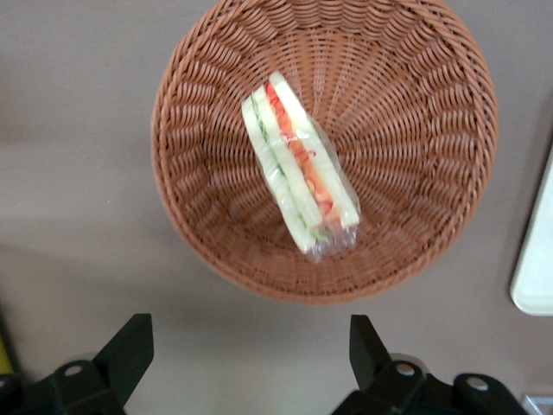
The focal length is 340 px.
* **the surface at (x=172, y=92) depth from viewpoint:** 0.27 m.
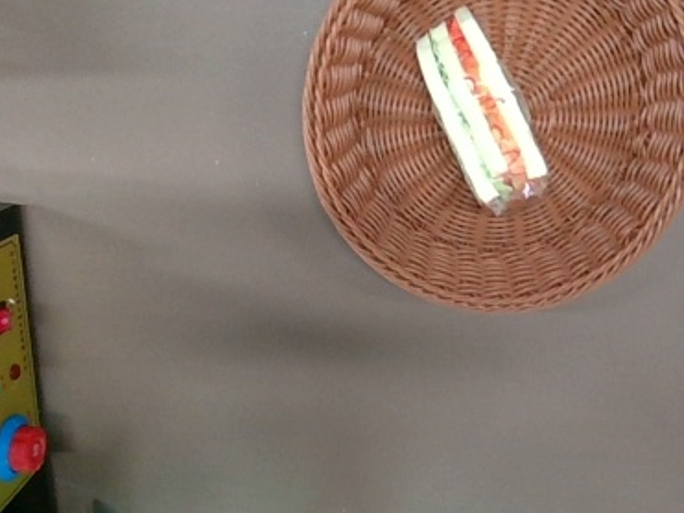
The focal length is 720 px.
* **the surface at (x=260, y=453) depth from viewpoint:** 0.69 m.
